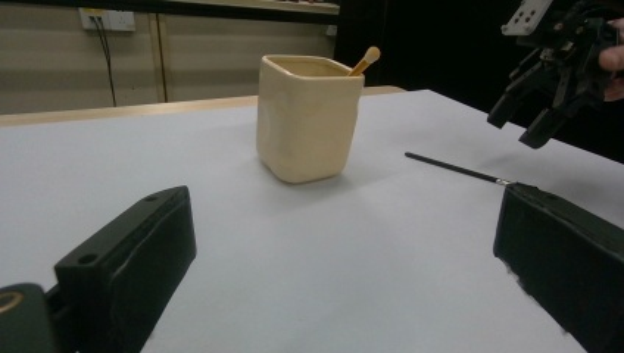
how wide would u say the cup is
0.096 m

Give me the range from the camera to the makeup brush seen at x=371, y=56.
0.286 m

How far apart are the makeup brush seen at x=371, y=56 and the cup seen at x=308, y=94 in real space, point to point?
0.071 m

